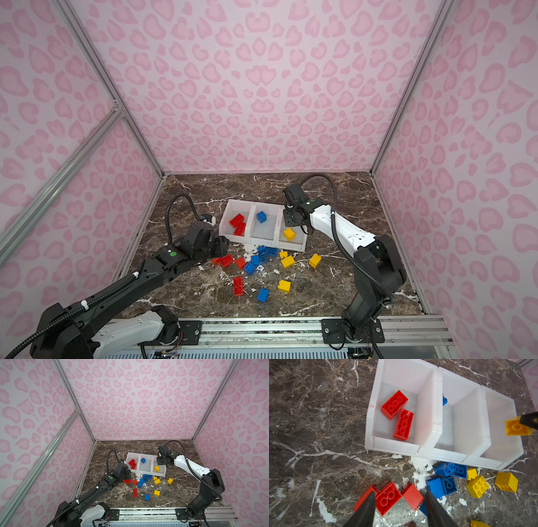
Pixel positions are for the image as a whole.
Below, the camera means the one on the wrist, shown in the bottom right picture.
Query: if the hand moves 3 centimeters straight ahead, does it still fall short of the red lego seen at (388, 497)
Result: yes
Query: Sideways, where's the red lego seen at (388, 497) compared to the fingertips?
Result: left: 0.8 inches
